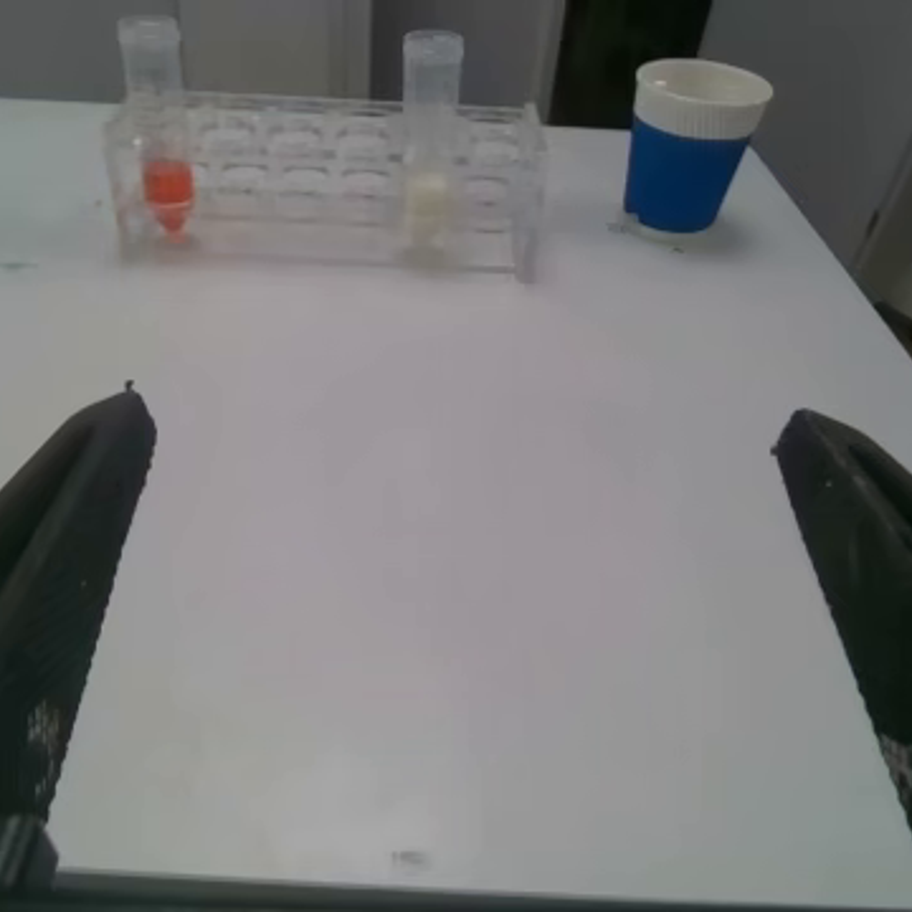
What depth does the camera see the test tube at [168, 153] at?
roughly 46.3 cm
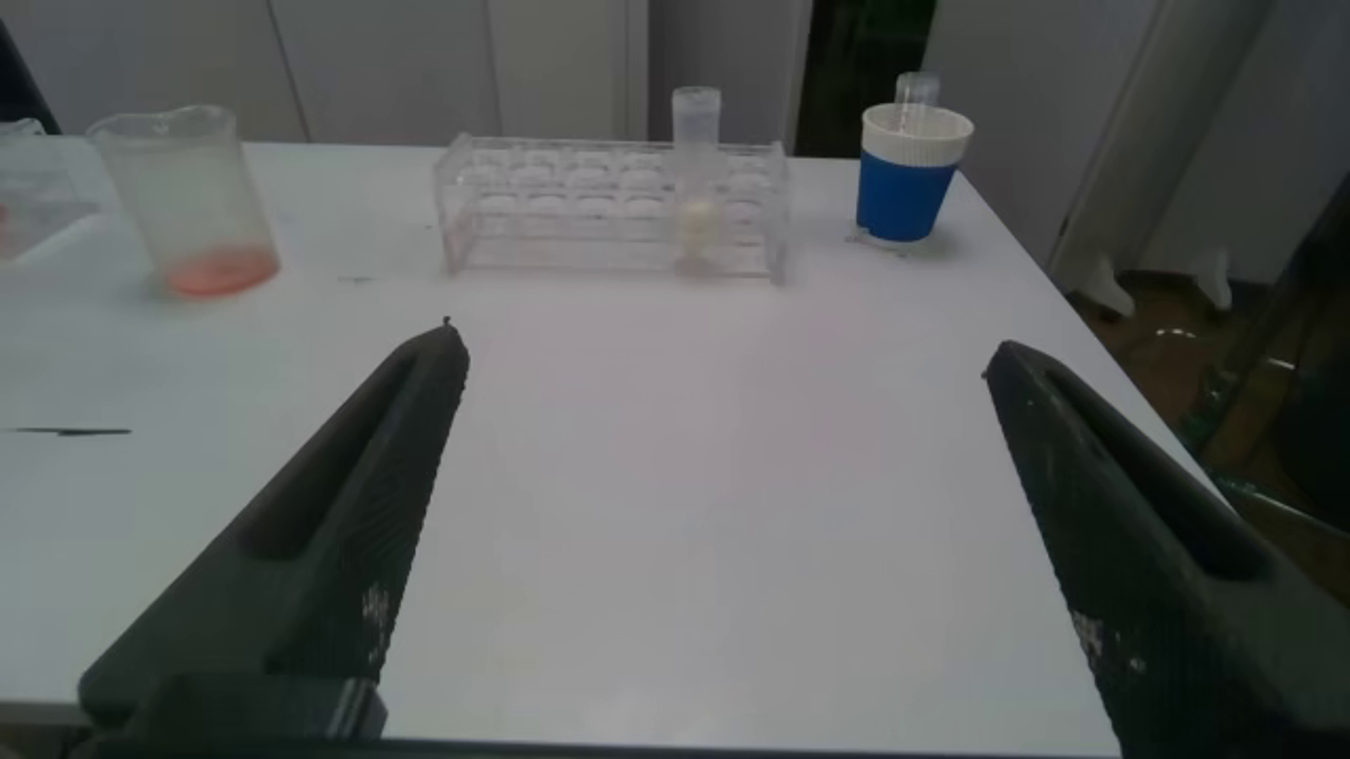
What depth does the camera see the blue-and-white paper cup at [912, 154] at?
roughly 47.8 cm
